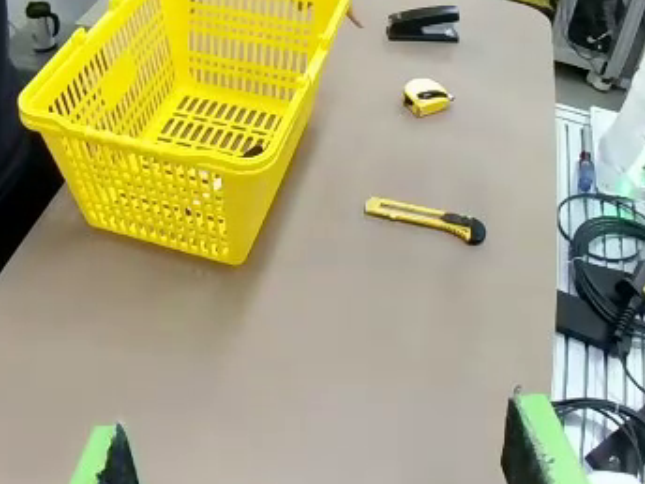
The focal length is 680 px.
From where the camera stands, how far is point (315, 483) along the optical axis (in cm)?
57.8

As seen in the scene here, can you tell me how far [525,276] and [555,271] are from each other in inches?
1.67

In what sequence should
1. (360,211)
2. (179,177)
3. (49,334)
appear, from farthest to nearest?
(360,211) → (49,334) → (179,177)

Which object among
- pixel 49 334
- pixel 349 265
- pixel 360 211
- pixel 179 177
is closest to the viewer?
pixel 179 177

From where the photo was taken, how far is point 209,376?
638mm

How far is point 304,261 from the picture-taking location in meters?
0.740

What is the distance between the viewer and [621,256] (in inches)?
38.87

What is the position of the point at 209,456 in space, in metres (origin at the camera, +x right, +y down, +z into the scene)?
(-0.100, 0.194, 0.586)

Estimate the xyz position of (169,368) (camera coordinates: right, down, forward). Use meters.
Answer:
(-0.147, 0.124, 0.639)

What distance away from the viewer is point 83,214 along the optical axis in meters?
0.752

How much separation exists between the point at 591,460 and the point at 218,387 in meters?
0.460

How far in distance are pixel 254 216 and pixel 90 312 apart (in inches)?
7.71

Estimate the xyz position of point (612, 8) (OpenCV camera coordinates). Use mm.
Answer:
(1212, -946, 2524)

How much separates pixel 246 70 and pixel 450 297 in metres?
0.398

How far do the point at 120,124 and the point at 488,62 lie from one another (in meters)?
0.584

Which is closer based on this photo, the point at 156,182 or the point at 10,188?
the point at 156,182

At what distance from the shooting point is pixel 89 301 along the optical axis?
2.230 ft

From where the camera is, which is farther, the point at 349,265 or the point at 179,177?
the point at 349,265

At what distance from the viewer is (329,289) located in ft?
2.358

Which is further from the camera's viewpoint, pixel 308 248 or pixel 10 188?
pixel 10 188

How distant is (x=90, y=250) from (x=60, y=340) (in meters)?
0.119

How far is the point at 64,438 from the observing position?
578 millimetres

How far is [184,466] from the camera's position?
0.577 metres
